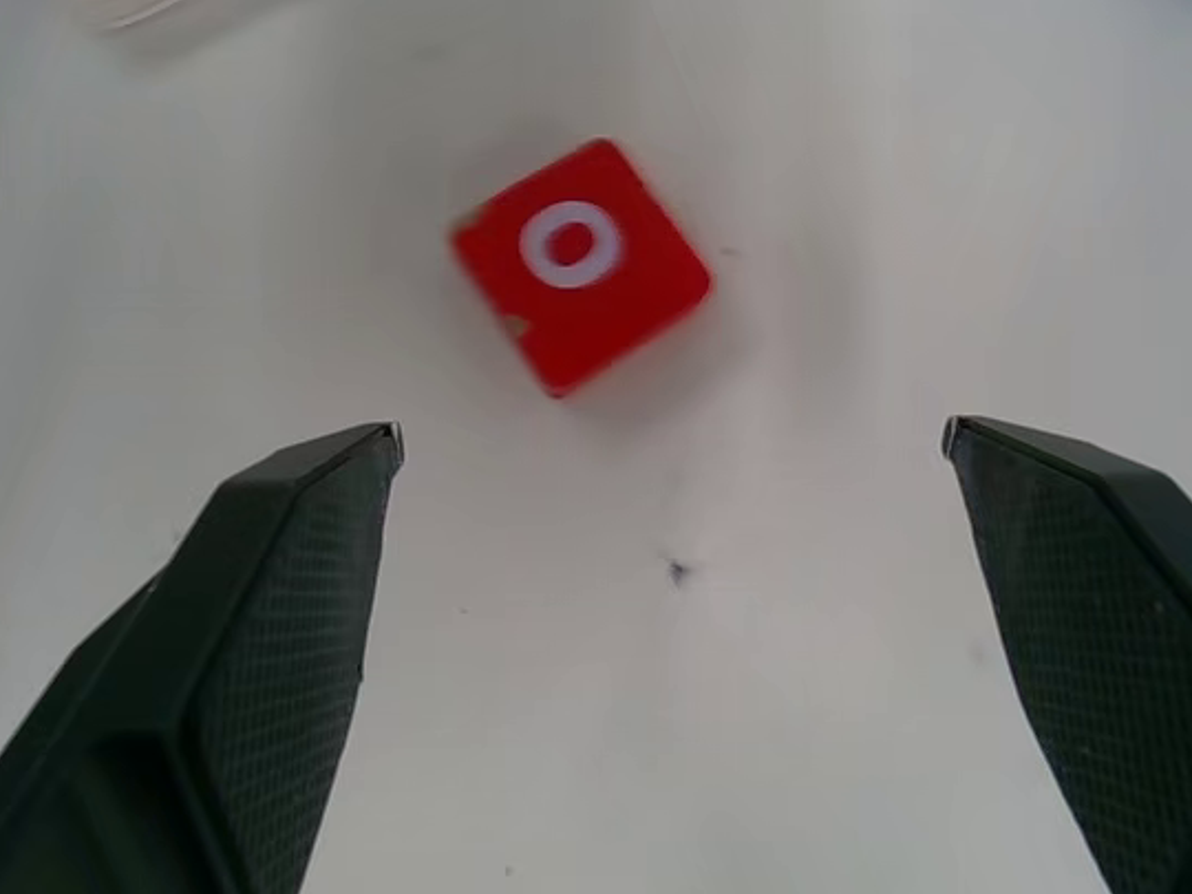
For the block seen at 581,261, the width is 1.4 inches.
